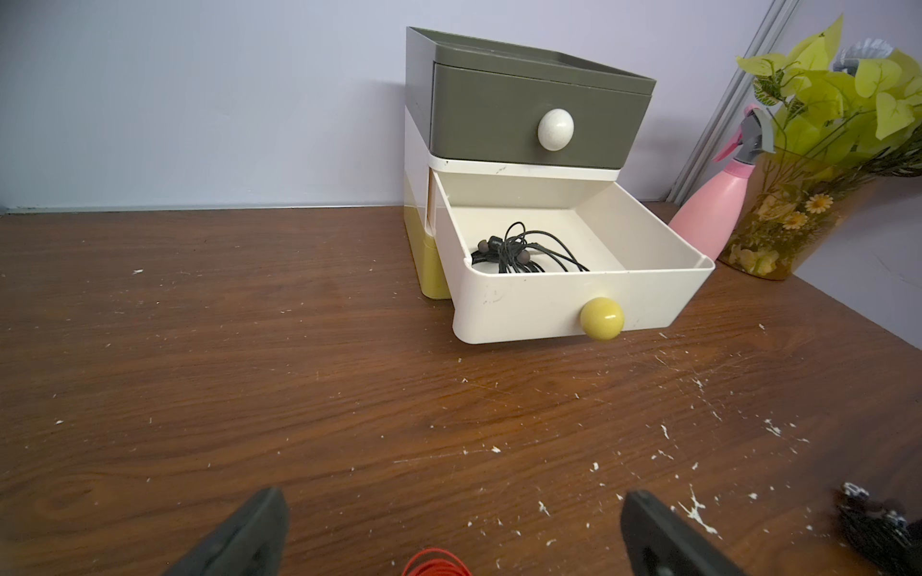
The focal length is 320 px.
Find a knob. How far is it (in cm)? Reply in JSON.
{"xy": [555, 126], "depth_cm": 26.6}
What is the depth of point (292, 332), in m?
0.313
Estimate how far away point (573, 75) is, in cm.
26.2
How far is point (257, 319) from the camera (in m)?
0.319
